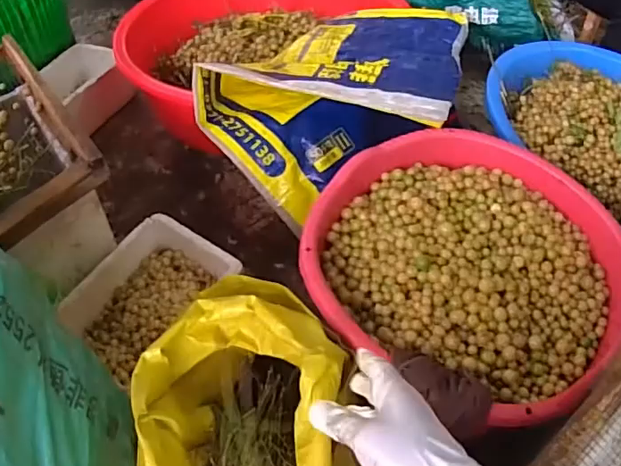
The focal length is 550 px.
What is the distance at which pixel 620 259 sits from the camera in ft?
2.154

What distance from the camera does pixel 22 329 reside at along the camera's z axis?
1.512 ft

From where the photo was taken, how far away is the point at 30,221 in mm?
634

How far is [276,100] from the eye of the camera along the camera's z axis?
0.884 metres

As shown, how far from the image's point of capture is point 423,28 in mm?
1021

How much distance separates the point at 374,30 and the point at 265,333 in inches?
26.57

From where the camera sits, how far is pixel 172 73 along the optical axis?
3.696ft

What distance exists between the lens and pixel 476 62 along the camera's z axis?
1233mm

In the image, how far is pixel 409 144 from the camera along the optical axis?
30.99 inches

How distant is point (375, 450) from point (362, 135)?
672 millimetres

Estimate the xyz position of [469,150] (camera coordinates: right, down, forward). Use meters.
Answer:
(0.235, -0.130, 0.797)

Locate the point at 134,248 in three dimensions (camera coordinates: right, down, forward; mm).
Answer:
(-285, 18, 858)

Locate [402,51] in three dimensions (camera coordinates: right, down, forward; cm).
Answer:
(15.8, -33.5, 95.2)

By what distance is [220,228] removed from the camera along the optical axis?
98.9cm

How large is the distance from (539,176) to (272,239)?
469mm
